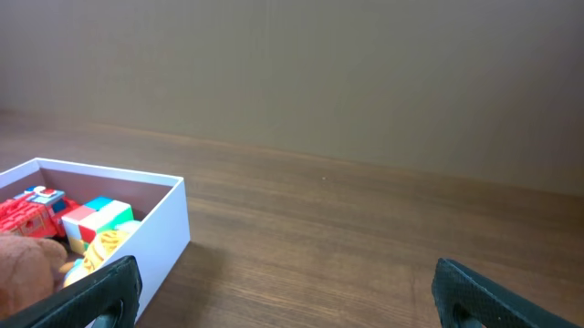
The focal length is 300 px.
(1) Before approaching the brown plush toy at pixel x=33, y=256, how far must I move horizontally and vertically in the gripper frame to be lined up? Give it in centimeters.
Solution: 20.8 to the left; 9.6 down
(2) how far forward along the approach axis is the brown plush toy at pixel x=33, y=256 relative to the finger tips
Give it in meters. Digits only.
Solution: 0.111
